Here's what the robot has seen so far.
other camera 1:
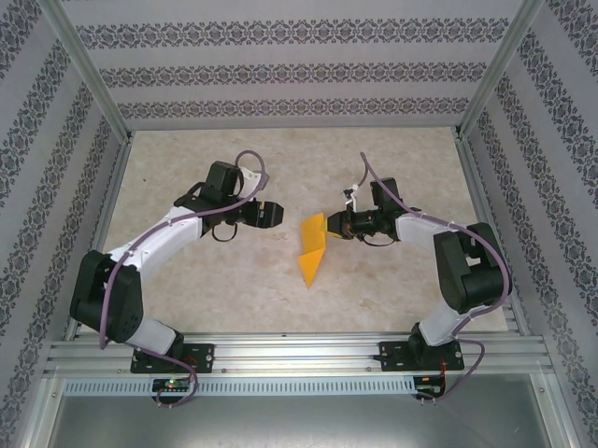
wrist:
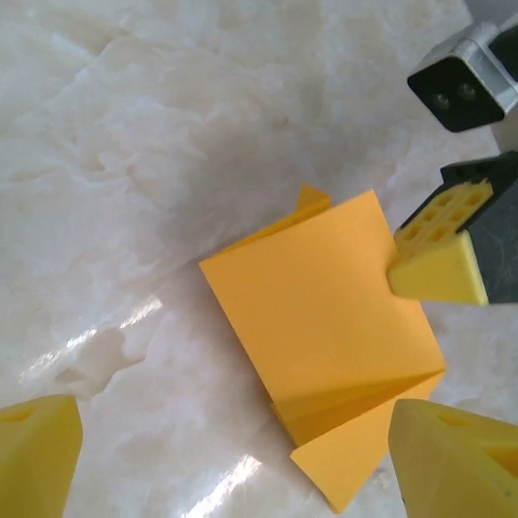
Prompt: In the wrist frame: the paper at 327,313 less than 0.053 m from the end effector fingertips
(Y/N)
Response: N

